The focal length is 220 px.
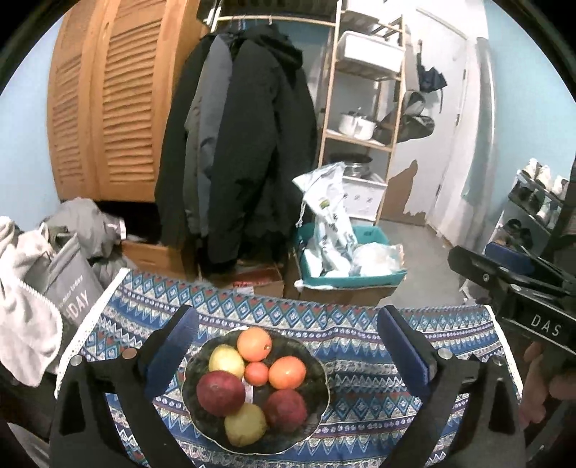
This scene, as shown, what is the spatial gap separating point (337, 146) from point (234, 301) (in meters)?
0.90

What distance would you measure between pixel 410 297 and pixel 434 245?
80.3 centimetres

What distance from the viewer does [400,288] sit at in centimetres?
111.2

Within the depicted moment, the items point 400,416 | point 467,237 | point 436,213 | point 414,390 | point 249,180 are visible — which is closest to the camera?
point 414,390

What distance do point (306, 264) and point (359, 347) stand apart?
29.4 centimetres

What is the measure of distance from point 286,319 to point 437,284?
1215 millimetres

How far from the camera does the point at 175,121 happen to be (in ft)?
1.66

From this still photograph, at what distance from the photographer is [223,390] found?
0.24 metres

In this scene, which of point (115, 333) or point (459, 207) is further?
point (459, 207)

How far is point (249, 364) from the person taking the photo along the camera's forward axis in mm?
343

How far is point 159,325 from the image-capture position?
401 millimetres

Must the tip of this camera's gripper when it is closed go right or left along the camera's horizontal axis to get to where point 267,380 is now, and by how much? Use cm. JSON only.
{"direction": "left", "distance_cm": 3.4}

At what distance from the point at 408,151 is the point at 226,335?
176.7cm

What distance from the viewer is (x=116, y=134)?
531 mm

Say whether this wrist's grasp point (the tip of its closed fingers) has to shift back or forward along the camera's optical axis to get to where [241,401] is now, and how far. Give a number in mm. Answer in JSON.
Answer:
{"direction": "forward", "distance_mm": 118}

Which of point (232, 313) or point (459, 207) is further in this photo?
point (459, 207)

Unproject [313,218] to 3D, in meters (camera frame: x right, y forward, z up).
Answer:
(0.101, 0.825, 0.093)

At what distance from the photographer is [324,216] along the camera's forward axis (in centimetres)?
61.8

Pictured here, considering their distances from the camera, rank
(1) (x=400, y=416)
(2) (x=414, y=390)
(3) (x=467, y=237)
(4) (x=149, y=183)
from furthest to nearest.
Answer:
1. (3) (x=467, y=237)
2. (4) (x=149, y=183)
3. (1) (x=400, y=416)
4. (2) (x=414, y=390)

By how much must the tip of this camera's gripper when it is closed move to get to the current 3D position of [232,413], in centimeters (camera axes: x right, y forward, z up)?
(-7.9, 11.1, -21.2)

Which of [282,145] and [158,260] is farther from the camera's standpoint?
[158,260]

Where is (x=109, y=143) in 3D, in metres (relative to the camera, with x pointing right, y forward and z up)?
(-0.640, 0.544, 0.360)

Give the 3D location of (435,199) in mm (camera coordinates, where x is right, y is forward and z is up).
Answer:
(1373, 1672, 400)

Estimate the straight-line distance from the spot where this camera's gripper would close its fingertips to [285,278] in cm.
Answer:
75.0

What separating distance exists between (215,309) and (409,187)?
1.79 metres

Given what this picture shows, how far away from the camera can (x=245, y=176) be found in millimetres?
545

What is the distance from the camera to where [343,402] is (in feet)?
0.98
